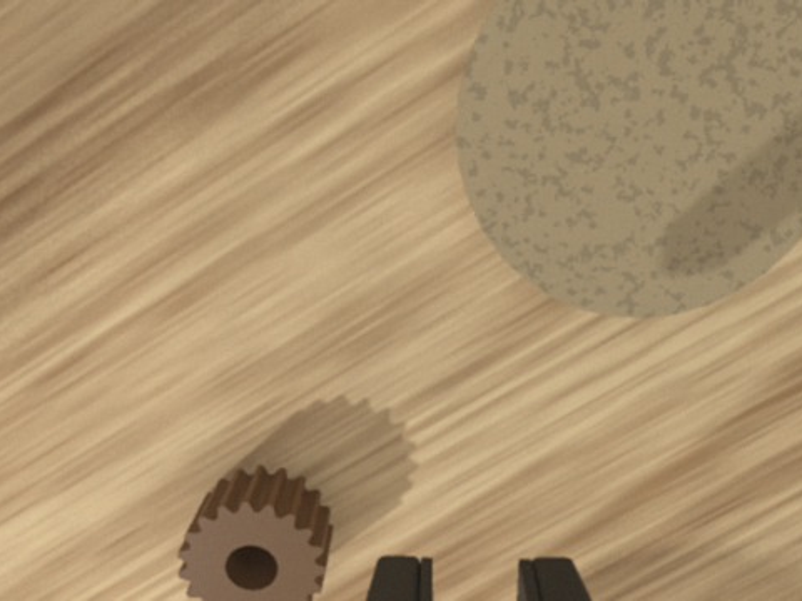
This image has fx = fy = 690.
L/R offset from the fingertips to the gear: left by 5.1 cm
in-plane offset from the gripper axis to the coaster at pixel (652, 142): right by 4.4 cm; up by 8.4 cm
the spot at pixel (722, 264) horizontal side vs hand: right
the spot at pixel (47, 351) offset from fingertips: left by 11.0 cm; up by 3.1 cm; forward by 5.0 cm
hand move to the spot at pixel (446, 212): left by 0.5 cm; up by 6.7 cm; forward by 5.4 cm
